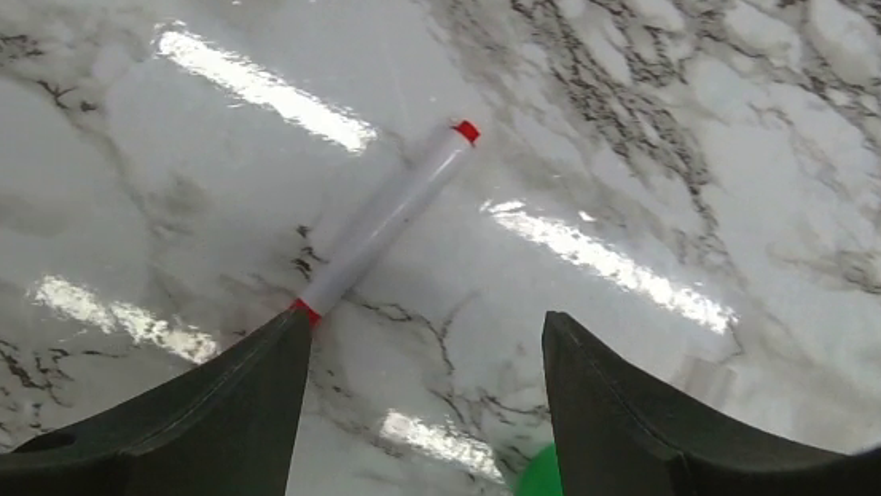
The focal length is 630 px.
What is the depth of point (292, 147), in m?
0.181
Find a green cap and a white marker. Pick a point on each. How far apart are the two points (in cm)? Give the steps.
Green cap: at (539, 488), depth ≈ 19.5 cm
White marker: at (405, 195), depth ≈ 18.9 cm
Difference across the image ≈ 10.0 cm
Depth difference = 19.5 − 18.9 = 0.6 cm
Straight-line distance = √(difference across the image² + depth difference²) = √(10.0² + 0.6²) = 10.0 cm
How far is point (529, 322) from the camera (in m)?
0.203
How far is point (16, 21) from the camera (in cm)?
16.2
